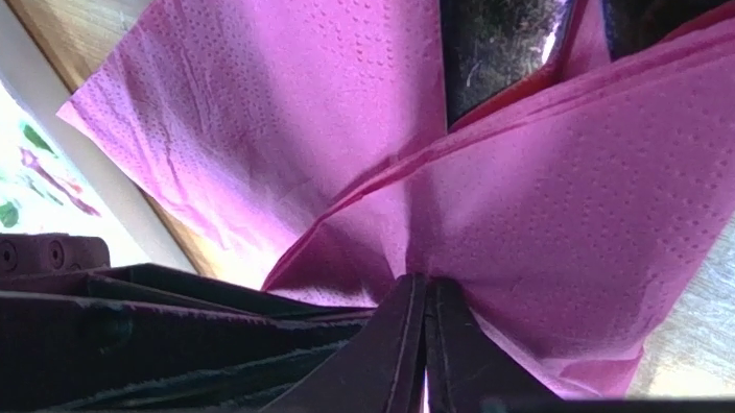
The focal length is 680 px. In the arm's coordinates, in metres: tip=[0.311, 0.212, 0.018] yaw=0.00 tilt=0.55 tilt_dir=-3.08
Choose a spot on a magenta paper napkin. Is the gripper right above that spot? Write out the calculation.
Magenta paper napkin: pixel (258, 102)
Spot straight below the gripper: (442, 266)
Gap right in the picture ≈ -0.044 m
Gap up in the picture ≈ 0.031 m
Picture right, in the arm's axes = (cos(yaw), sin(yaw)) = (cos(0.00), sin(0.00)) = (1.000, 0.000)
Picture up, in the arm's axes = (-sin(yaw), cos(yaw)) = (0.000, 1.000)
Move = gap right × picture right + gap up × picture up = -0.044 × (1.000, 0.000) + 0.031 × (0.000, 1.000) = (-0.044, 0.031) m
Target = tip + move = (0.311, 0.212) + (-0.044, 0.031) = (0.267, 0.243) m
Length of the move = √((-0.044)² + 0.031²) = 0.054 m
Lined up (within 0.02 m)? 0.054 ≥ 0.02, so no
